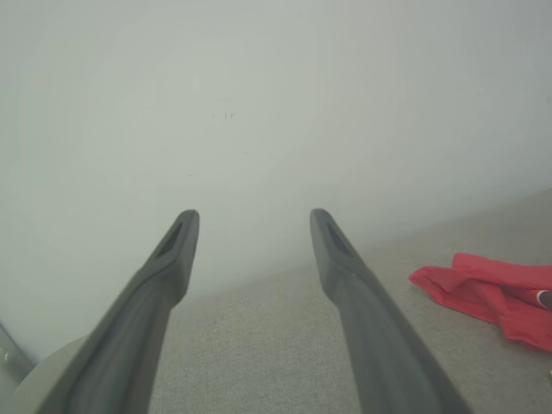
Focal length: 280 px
Query: I'd like the distance from the camera to the surface at (276, 190). [metres]
Result: 0.591 m.
Query: I'd like the distance from the camera to the surface at (233, 140). [metres]
Result: 0.548 m.
Query: I'd like the distance from the camera to the surface at (465, 367). [metres]
Result: 0.238 m.
Query: I'd like the distance from the camera to the surface at (520, 194). [metres]
Result: 0.673 m.
Query: I'd like the distance from the camera to the surface at (4, 319). [metres]
Result: 0.619 m.
Query: I'd like the distance from the camera to the surface at (313, 153). [metres]
Result: 0.576 m.
Query: Please tell me the depth of the surface at (33, 398) as seen from the camera. [metres]
Result: 0.333 m.
